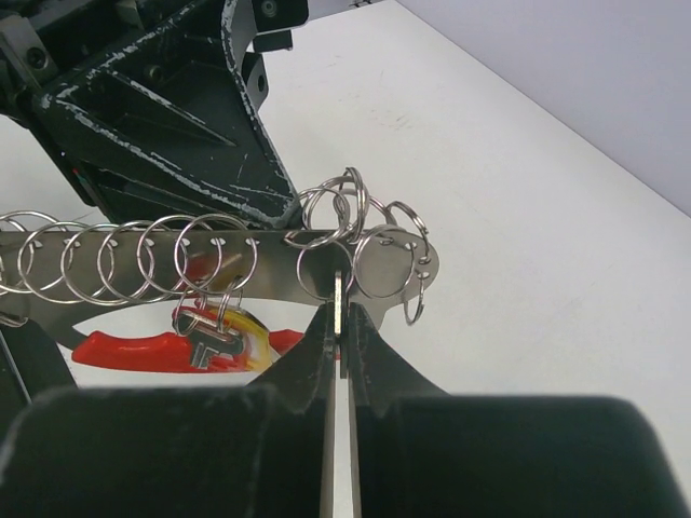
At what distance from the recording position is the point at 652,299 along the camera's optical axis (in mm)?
480

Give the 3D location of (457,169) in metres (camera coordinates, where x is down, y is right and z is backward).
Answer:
(-0.124, 0.144, -0.550)

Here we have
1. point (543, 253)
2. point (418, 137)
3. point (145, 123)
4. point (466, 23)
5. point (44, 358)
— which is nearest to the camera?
point (145, 123)

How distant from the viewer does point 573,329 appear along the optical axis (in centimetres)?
44.3

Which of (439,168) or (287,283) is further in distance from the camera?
(439,168)

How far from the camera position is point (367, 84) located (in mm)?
625

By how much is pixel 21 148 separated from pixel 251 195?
0.497 meters

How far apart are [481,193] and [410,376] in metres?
0.487

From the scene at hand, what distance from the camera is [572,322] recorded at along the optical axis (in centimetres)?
44.8

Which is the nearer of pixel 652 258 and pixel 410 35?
pixel 652 258

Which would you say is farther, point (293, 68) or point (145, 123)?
point (293, 68)

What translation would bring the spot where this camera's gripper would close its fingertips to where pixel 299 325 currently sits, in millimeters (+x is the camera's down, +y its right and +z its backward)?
(40, -44, -252)

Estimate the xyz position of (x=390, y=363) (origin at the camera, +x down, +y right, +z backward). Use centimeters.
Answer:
(2.2, 1.0, -9.3)

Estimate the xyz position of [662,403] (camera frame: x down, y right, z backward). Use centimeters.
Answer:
(13.7, 31.1, -41.1)

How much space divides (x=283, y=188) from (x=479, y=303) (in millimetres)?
360

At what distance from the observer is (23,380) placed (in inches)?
13.49

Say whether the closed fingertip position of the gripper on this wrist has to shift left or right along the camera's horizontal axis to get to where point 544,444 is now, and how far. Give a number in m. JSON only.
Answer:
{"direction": "right", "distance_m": 0.016}

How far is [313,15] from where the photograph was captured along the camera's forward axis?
739 millimetres

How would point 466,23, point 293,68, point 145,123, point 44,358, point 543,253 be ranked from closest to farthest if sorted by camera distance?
point 145,123 → point 44,358 → point 543,253 → point 293,68 → point 466,23

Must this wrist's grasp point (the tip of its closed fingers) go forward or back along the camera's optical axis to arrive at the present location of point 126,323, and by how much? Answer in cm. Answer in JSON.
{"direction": "forward", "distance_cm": 22.9}

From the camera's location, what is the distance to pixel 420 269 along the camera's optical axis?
0.475ft

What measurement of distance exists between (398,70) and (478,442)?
2.311ft

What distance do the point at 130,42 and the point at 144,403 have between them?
15.1 centimetres

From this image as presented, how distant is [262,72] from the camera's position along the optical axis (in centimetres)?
20.8

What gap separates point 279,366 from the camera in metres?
0.090

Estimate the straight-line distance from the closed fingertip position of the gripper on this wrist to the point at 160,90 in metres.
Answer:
0.104

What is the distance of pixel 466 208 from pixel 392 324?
7.49 inches
